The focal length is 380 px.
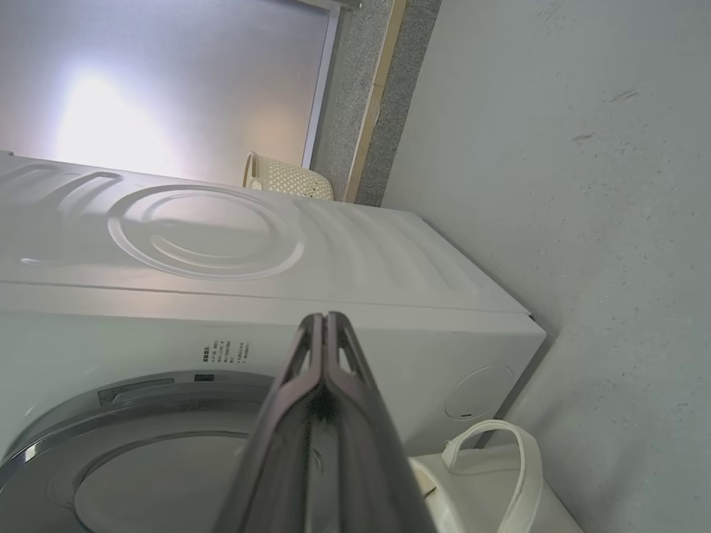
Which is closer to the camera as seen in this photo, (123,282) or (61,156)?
(123,282)

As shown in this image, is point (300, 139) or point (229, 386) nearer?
point (229, 386)

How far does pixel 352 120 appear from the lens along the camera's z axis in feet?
3.542

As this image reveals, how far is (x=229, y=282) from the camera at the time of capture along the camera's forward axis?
16.89 inches

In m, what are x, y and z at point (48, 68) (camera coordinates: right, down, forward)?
(-0.826, -0.536, 0.947)

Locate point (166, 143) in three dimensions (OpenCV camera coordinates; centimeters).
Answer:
(-59.1, -38.4, 114.6)

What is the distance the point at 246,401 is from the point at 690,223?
1.714ft

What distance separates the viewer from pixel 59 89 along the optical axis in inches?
38.51

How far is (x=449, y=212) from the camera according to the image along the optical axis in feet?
2.764

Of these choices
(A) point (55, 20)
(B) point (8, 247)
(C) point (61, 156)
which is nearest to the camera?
(B) point (8, 247)

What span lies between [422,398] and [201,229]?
0.386m

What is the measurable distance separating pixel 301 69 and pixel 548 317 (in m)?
1.042

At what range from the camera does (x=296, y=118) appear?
126.8 cm

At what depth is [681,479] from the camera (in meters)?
0.410

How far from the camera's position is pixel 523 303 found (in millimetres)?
635

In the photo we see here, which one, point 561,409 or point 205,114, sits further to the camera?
point 205,114

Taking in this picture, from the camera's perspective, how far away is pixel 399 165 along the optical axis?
1.062 metres

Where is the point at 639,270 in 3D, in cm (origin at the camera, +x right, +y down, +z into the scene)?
(34.3, 0.5, 48.3)

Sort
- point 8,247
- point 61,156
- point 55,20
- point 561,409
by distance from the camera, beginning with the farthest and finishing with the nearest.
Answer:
point 61,156 → point 55,20 → point 561,409 → point 8,247

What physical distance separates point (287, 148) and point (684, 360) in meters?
1.172

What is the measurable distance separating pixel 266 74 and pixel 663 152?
1054 millimetres

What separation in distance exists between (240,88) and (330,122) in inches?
11.72

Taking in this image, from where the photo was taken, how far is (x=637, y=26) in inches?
20.36
